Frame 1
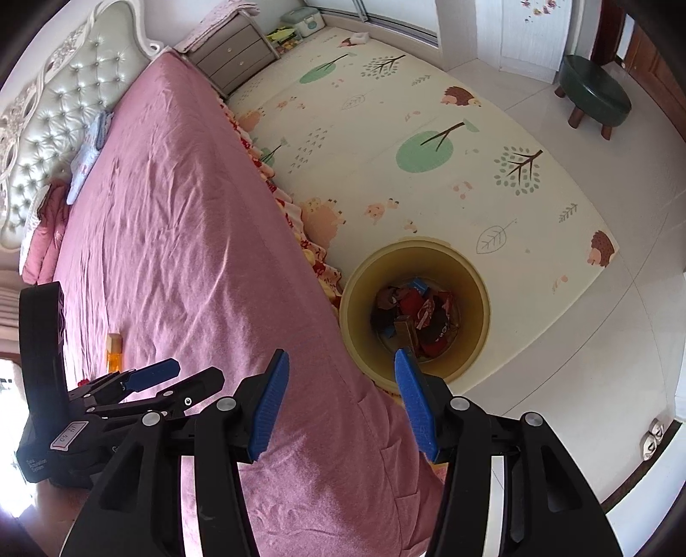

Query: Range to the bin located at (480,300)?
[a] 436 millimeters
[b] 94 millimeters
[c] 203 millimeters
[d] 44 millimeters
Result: [a]
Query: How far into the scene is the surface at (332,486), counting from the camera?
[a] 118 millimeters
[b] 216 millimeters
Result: [b]
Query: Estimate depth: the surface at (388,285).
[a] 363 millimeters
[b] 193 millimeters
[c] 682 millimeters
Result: [c]
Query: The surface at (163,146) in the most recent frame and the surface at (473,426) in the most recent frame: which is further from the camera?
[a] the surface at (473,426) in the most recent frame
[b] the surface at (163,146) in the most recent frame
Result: [b]
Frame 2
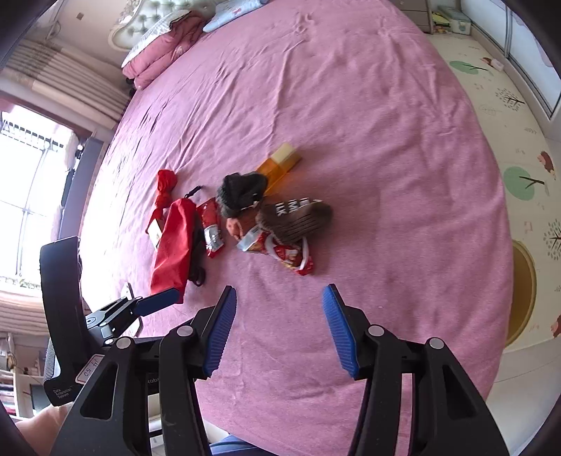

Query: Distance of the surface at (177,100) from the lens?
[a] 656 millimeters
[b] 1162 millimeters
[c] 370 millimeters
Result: [a]
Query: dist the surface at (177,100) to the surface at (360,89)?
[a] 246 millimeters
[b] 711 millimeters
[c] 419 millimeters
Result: [b]
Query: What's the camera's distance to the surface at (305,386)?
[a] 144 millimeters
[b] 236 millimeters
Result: [b]
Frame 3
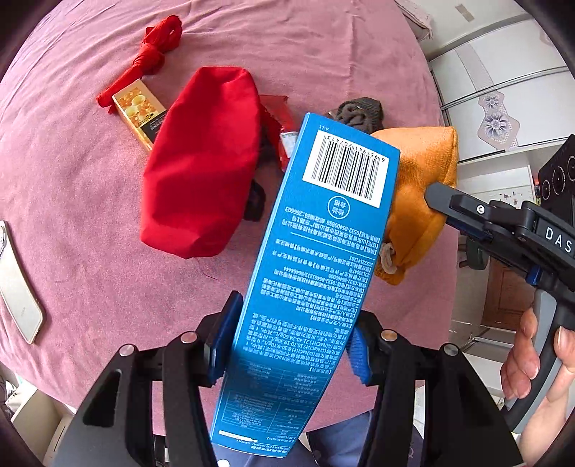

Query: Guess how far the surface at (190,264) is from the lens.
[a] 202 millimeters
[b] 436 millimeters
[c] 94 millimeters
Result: [a]
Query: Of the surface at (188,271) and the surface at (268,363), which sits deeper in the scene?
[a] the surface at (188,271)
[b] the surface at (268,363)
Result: [a]
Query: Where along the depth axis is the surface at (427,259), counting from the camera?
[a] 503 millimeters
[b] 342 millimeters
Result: [b]
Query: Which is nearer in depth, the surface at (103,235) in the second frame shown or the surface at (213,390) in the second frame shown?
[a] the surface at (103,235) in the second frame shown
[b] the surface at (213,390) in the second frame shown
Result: [b]
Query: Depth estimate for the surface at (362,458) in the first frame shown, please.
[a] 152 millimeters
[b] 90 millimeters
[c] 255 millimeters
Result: [c]
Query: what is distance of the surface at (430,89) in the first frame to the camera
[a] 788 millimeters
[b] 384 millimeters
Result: [a]
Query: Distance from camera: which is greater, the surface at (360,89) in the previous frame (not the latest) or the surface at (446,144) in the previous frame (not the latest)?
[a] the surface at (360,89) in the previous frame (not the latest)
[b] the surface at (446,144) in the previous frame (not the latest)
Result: [a]
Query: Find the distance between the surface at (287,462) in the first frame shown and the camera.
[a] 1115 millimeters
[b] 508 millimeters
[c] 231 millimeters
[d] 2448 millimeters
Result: [c]
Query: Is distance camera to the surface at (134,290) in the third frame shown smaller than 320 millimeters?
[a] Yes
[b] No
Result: [a]
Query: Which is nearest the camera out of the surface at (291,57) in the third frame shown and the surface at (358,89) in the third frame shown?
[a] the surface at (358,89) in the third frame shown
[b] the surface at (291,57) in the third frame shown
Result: [b]
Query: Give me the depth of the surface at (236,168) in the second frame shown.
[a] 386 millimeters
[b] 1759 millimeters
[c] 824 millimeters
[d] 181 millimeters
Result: [a]
